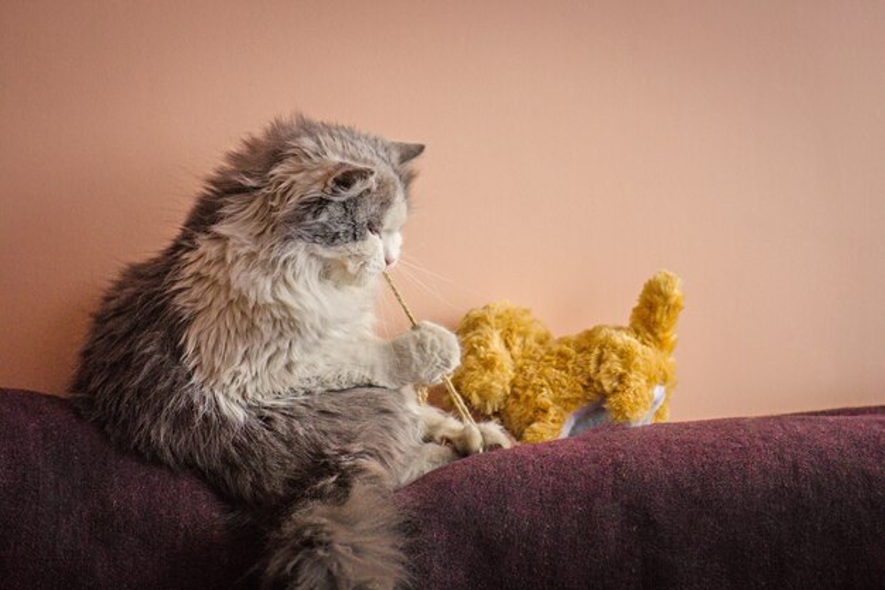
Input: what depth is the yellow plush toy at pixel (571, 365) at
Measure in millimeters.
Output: It's about 788 millimetres away.
